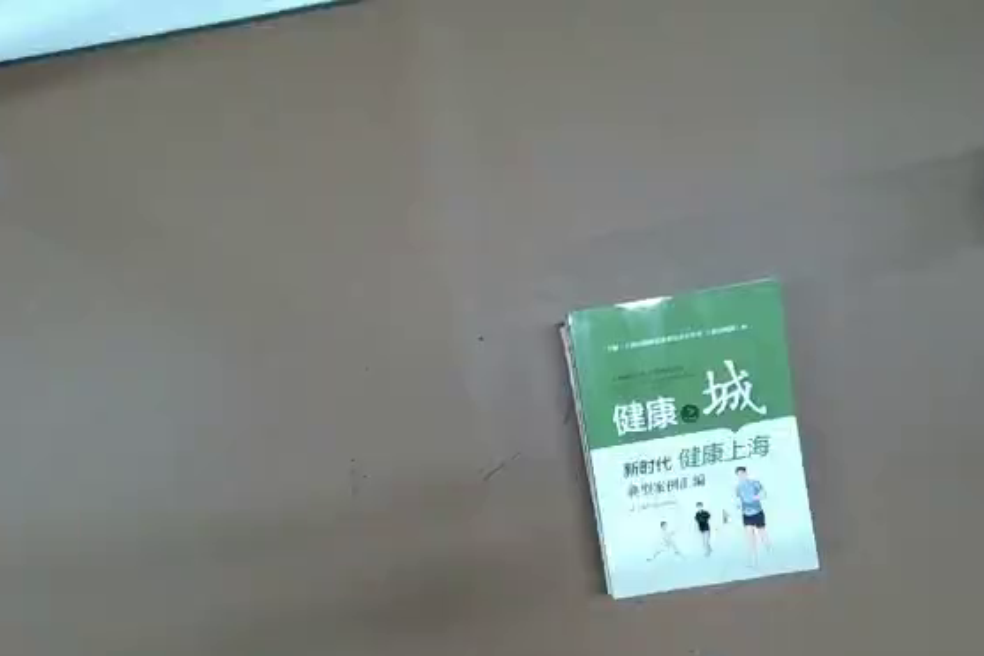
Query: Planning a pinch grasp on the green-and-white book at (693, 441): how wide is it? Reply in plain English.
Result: Approximately 0.177 meters.
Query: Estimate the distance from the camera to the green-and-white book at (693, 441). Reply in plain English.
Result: Depth: 0.560 meters.
